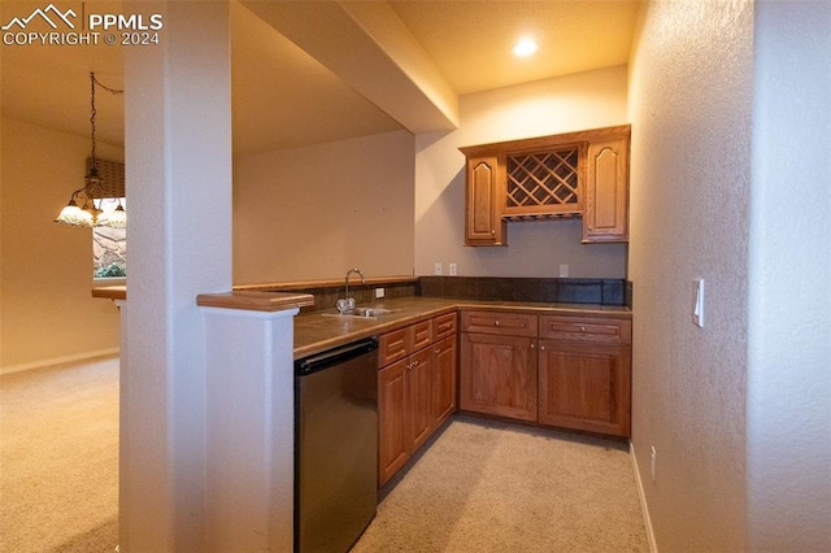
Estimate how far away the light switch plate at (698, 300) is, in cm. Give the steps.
Edges: (698, 278), (698, 327)
Physical size ≈ 12.4 cm
Apparent size = 327 − 278 = 49 px
Focal length ≈ 380 px
Depth = focal length × physical size ÷ apparent size = 380 × 12.4 ÷ 49 = 96.2 cm
